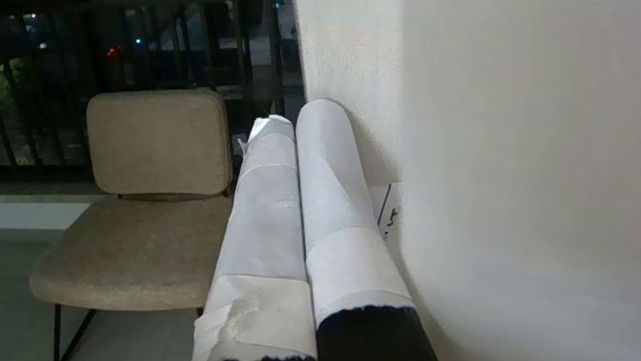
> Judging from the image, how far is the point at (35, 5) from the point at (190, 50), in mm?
~647 mm
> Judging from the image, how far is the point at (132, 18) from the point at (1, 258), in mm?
~1277 mm
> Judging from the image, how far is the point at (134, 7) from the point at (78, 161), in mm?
~817 mm
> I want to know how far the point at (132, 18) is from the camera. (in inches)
~77 in
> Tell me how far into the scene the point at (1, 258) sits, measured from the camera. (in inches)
~88 in
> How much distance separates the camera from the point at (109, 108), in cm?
~186 cm
